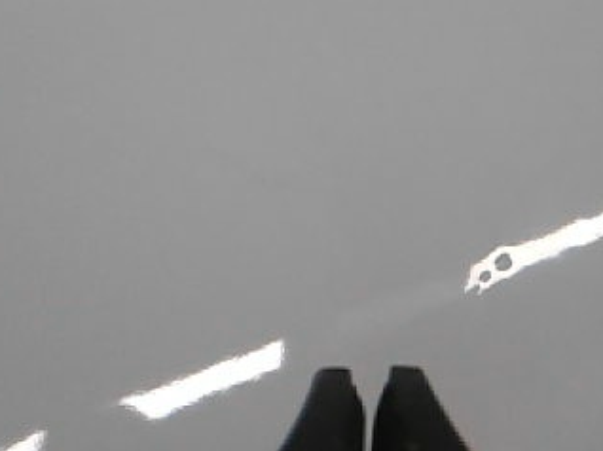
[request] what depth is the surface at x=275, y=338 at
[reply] approximately 25.2 cm
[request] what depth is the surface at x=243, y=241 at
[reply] approximately 25.5 cm
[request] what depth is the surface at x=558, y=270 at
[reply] approximately 28.9 cm
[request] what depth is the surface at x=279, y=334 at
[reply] approximately 25.3 cm
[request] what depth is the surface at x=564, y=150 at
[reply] approximately 30.2 cm
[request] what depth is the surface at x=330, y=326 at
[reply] approximately 25.8 cm
